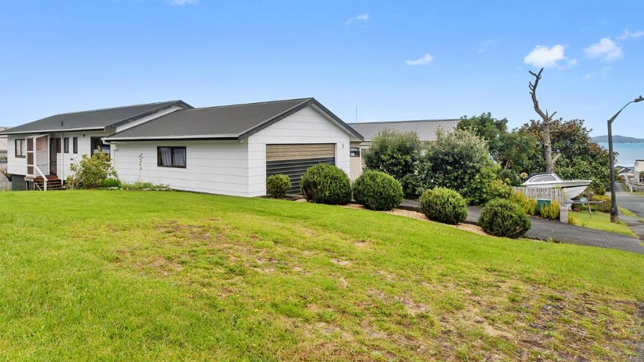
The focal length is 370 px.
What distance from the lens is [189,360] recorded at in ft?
10.9

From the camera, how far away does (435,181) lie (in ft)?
67.1

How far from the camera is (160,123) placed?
65.3 ft

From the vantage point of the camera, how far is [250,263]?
6.04m

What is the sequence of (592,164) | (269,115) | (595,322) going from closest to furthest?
(595,322) → (269,115) → (592,164)

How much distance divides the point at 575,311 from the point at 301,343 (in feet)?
14.0

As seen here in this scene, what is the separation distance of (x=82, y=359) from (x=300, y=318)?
85.4 inches

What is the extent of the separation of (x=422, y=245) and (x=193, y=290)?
5327mm

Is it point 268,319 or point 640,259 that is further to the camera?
point 640,259

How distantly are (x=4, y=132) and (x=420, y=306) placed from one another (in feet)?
104

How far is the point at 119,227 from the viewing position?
7653mm

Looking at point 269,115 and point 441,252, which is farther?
point 269,115

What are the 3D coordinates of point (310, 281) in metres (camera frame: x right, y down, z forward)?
(-0.18, 1.46, 5.50)

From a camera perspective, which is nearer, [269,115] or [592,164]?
[269,115]

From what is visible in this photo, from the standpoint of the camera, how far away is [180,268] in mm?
5524

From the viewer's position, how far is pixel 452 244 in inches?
349

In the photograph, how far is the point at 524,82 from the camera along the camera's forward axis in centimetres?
3112

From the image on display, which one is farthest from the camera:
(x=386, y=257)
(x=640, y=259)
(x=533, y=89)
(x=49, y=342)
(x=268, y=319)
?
(x=533, y=89)

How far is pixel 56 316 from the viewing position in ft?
12.3

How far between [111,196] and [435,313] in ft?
39.0

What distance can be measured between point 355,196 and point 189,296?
9608 mm

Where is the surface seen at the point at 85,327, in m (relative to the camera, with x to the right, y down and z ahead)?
(-2.36, 1.46, 3.64)

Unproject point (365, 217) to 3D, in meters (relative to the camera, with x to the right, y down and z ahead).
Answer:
(1.23, 1.03, 10.88)
